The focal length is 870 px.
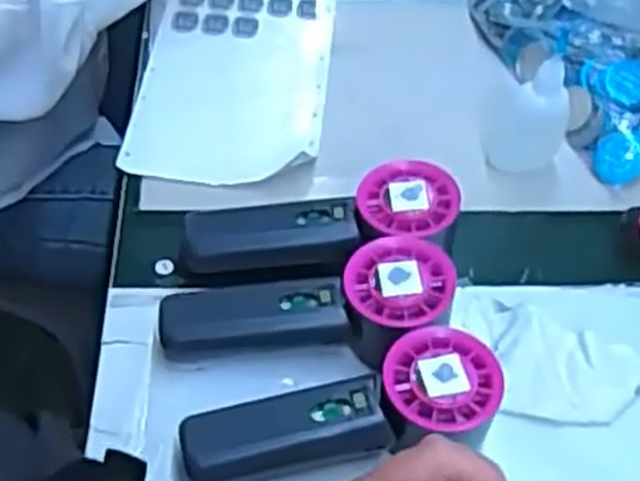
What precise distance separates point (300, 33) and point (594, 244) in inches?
10.48

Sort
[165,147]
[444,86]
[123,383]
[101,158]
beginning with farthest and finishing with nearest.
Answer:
[101,158] > [444,86] > [165,147] > [123,383]

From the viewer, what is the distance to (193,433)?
42.4 centimetres

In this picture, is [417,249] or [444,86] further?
[444,86]

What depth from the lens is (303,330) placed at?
18.21 inches

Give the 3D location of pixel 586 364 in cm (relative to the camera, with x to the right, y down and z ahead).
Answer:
(14.6, 6.8, 49.0)

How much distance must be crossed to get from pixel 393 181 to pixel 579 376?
0.147 metres

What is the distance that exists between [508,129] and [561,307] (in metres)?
0.153

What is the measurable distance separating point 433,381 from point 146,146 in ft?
0.856

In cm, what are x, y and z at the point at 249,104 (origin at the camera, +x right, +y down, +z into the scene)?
(-5.0, -9.4, 60.8)

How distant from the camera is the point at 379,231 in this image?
1.589ft

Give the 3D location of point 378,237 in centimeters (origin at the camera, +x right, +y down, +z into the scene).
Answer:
(3.1, -0.1, 47.7)

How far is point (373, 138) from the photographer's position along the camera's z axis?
604 mm

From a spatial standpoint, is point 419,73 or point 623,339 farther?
point 419,73

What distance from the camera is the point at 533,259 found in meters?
0.543

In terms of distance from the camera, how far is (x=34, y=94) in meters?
0.568

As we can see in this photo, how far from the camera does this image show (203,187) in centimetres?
55.6

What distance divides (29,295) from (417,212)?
1.750 feet

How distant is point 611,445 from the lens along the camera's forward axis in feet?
1.519

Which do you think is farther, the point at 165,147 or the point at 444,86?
the point at 444,86

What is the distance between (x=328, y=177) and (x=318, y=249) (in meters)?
0.084

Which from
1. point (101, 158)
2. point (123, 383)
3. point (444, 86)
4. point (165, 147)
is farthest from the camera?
point (101, 158)

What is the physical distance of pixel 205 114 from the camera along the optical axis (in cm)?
59.8
